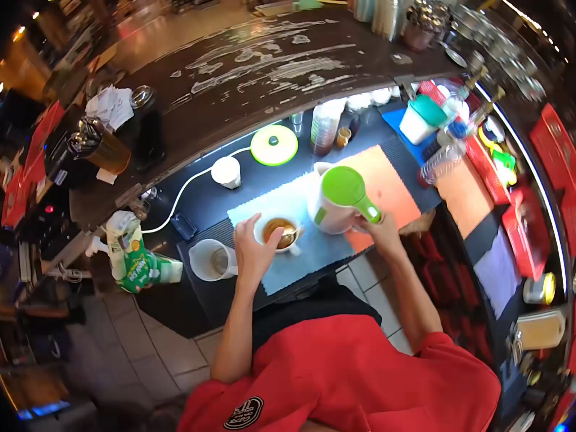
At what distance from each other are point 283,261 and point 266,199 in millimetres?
201

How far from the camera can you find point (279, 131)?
73.4 cm

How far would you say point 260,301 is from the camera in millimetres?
618

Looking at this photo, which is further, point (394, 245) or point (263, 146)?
point (263, 146)

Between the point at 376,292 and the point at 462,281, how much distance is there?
2.301 ft

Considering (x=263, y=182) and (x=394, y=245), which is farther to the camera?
(x=263, y=182)

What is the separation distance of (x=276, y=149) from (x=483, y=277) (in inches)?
36.89

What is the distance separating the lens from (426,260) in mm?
1243

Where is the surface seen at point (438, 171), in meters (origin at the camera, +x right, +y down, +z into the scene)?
(0.537, -0.161, 0.647)

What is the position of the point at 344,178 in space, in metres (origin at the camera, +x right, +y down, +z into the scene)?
(0.122, -0.082, 0.460)

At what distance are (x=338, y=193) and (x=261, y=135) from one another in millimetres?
415

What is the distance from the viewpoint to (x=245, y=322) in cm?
37.9

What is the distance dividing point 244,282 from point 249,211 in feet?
1.070

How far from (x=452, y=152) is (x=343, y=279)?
3.790 feet

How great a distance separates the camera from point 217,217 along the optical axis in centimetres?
68.5

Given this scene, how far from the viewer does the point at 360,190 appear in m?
0.452

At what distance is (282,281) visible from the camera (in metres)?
0.627

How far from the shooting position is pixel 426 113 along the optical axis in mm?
600

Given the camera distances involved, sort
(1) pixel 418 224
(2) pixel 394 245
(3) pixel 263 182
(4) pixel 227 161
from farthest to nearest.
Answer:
(1) pixel 418 224 > (3) pixel 263 182 > (4) pixel 227 161 > (2) pixel 394 245

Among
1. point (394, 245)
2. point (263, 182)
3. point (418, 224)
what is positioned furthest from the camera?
point (418, 224)

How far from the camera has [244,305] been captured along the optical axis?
14.85 inches

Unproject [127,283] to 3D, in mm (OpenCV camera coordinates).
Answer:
(-363, 149, 386)
